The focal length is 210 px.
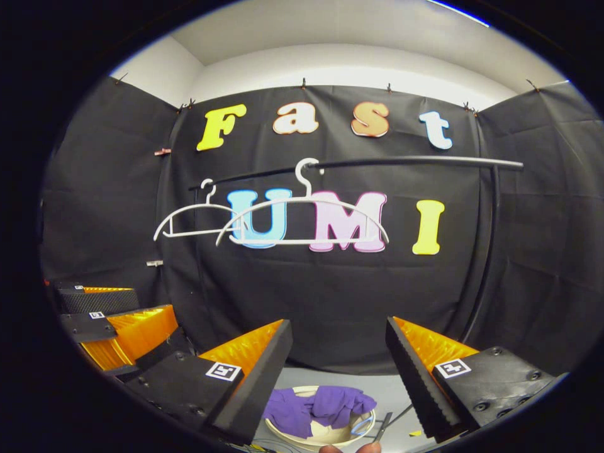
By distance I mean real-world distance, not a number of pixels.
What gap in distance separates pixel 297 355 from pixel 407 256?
0.923m

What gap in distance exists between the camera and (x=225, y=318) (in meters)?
1.000

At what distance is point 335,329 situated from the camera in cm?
94.4

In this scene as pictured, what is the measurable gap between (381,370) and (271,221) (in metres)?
1.265

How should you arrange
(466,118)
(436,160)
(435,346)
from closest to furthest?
1. (435,346)
2. (436,160)
3. (466,118)

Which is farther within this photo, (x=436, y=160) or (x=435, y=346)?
(x=436, y=160)

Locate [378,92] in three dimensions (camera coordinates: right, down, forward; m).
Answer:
(0.393, -0.891, 0.852)

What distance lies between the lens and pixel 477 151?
79.0cm

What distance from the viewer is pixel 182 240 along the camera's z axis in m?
0.924

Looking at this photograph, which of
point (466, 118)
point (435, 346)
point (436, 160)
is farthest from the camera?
point (466, 118)

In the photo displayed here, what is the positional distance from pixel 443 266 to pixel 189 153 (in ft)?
5.100

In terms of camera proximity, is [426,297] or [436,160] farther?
[426,297]

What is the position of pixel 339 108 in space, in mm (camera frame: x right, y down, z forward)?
(168, -716, 889)

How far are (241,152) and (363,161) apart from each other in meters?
0.805

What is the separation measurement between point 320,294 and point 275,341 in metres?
0.884

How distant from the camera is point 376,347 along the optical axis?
92.6 centimetres

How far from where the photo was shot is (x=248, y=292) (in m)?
0.984

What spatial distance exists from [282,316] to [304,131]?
109.6cm

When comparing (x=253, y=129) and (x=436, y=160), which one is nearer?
(x=436, y=160)

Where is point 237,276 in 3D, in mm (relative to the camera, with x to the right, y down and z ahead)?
(-343, 288, 983)

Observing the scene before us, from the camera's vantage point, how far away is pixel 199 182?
3.094 ft

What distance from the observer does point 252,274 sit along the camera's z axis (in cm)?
97.5

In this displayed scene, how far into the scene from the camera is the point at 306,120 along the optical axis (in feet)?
2.999
